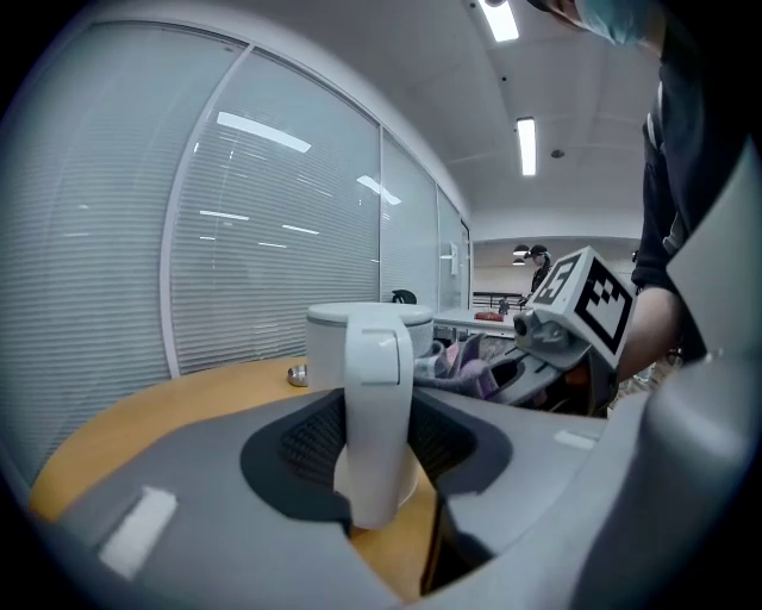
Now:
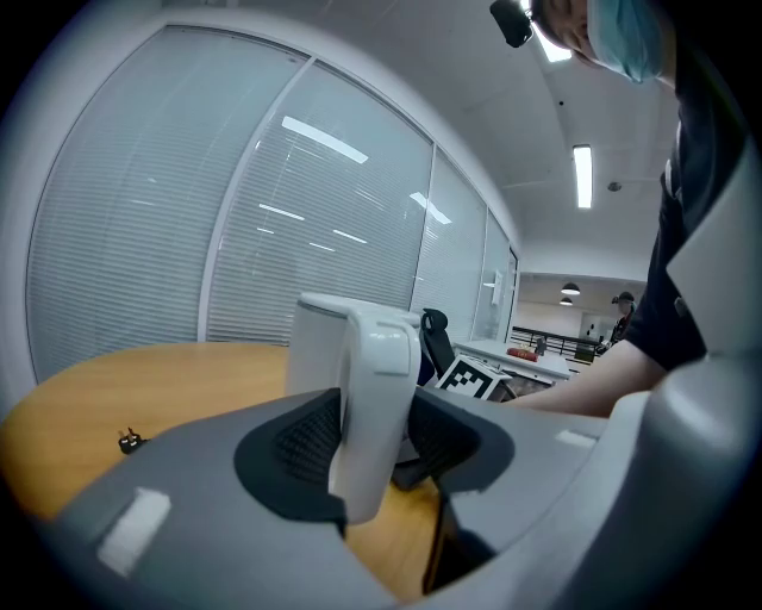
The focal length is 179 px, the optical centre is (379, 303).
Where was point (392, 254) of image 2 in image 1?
[351, 242]
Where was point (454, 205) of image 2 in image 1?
[403, 185]
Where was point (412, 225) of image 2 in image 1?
[365, 209]
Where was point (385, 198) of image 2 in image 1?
[336, 185]
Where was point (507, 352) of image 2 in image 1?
[475, 317]
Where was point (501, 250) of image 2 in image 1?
[453, 223]
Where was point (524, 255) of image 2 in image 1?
[475, 225]
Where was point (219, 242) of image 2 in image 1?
[170, 261]
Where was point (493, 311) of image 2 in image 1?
[453, 281]
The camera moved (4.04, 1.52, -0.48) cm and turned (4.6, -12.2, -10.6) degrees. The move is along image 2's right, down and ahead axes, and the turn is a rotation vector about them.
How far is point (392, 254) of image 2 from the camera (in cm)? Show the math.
Same point in image 1: (351, 242)
Lens distortion: small
Corrected for the turn = (351, 242) rotated by (-4.6, 12.2, 10.6) degrees = (399, 257)
Parallax in x = 399 - 392 = 7 px, too small to triangulate
Estimated depth ≈ 103.8 cm
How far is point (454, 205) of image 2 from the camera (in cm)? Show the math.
Same point in image 1: (403, 185)
Lens distortion: too large to triangulate
Estimated depth ≈ 138.6 cm
